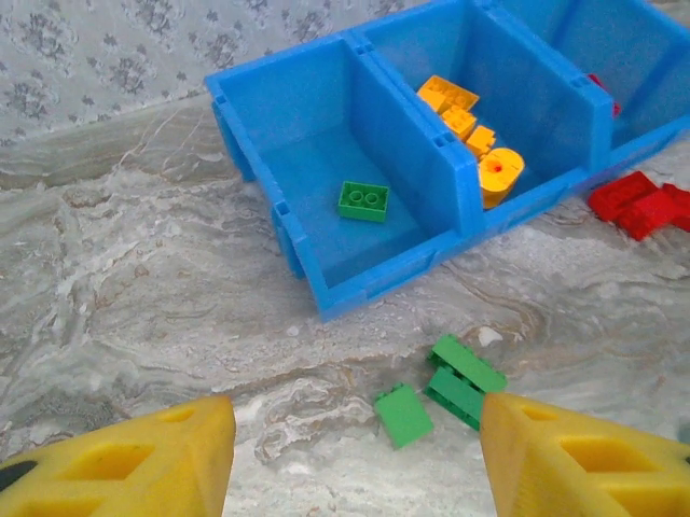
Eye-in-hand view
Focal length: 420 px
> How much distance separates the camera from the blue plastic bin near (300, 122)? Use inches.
18.8 in.
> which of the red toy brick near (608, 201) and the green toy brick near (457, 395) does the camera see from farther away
The red toy brick.
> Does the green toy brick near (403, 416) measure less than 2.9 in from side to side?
Yes.
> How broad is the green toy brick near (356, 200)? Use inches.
2.0 in.
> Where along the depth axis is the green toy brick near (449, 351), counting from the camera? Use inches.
13.8 in.
